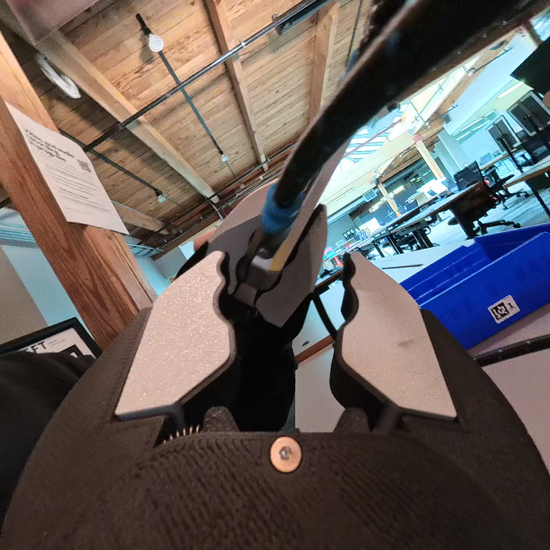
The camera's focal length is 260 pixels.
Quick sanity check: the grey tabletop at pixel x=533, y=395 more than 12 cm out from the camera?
yes
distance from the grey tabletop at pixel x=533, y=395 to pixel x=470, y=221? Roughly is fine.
368 cm
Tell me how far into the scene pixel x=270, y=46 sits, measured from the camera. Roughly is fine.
311 cm
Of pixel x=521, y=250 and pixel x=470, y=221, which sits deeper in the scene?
pixel x=470, y=221
